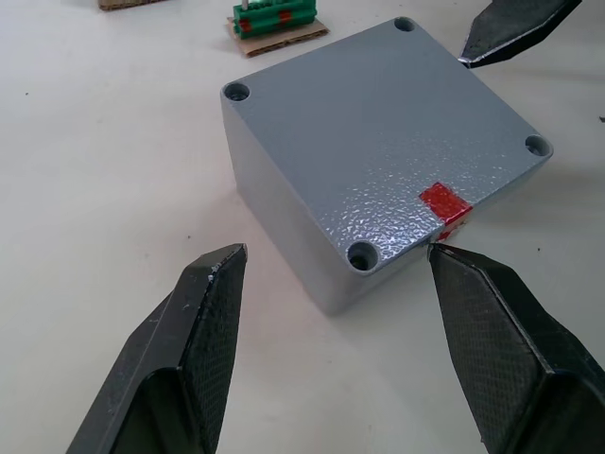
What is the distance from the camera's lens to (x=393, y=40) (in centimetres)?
12.8

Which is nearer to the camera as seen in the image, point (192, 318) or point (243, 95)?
point (192, 318)

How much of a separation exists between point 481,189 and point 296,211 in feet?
0.171

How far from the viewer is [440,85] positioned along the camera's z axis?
4.72 inches

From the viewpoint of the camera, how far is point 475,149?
11.0cm

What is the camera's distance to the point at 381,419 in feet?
0.396

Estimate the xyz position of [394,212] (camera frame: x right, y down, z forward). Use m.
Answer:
(0.024, -0.003, 0.099)

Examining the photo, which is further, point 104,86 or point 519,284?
point 104,86

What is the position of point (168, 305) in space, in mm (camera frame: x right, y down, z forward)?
(-23, 14, 64)

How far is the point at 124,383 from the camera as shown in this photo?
0.053m

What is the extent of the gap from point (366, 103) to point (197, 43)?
136 mm

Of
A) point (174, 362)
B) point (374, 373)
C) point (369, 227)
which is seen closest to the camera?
point (174, 362)

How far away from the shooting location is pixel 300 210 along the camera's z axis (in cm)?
10.2

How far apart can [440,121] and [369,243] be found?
48mm

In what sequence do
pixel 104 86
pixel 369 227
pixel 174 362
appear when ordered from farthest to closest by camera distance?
pixel 104 86 > pixel 369 227 > pixel 174 362

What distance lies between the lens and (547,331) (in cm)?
6.0

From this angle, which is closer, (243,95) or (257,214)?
(243,95)

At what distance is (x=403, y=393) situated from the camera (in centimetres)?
12.4

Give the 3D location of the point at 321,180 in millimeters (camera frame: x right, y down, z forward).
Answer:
(5, -12, 102)

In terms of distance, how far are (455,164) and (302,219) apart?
0.047 metres

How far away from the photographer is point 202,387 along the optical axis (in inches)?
2.39

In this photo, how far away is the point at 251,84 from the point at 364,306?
87 millimetres
